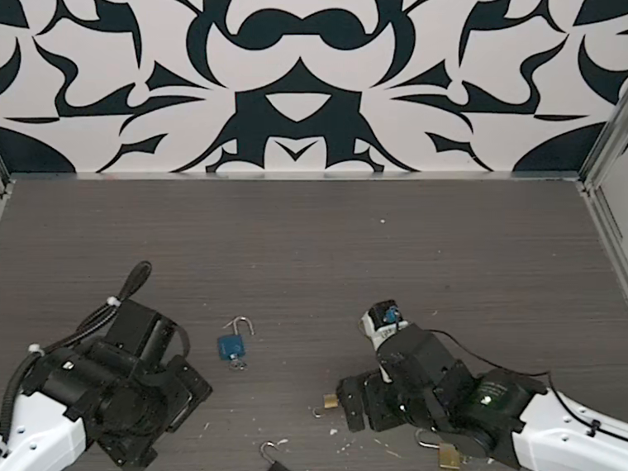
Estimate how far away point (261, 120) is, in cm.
118.1
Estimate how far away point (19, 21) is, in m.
1.009
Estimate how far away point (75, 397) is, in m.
0.540
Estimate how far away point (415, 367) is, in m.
0.640
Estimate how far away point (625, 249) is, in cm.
120.0
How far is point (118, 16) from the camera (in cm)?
101.9
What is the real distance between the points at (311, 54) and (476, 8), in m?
0.277
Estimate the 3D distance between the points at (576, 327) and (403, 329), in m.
0.517
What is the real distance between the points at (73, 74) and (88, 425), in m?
0.754
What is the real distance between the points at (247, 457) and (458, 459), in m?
0.297
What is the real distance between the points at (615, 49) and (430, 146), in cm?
35.0
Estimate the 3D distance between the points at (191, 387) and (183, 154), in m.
0.616
